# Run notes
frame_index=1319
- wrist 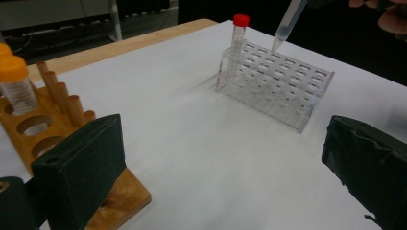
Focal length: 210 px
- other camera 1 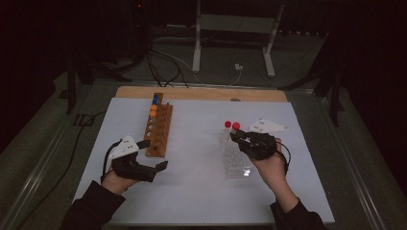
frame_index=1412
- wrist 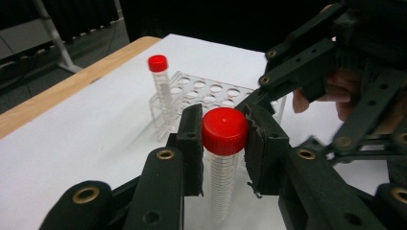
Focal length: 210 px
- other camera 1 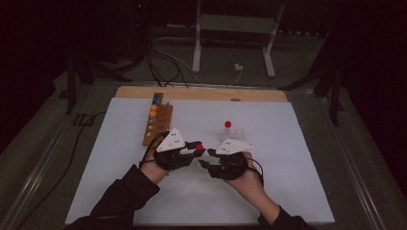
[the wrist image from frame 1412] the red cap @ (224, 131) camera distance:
8.1 centimetres
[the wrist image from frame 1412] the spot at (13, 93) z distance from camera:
141.8 centimetres
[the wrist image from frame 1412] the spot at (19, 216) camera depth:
22.6 centimetres
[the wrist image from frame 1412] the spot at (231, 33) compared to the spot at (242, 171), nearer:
the spot at (242, 171)
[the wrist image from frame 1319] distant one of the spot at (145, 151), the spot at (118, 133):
the spot at (145, 151)
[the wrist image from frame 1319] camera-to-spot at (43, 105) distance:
17.6 centimetres
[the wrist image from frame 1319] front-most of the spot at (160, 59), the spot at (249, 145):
the spot at (249, 145)
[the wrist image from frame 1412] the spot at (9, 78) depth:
154.9 centimetres
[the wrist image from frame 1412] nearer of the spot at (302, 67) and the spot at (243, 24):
the spot at (302, 67)
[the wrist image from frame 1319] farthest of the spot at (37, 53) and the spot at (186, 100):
the spot at (37, 53)
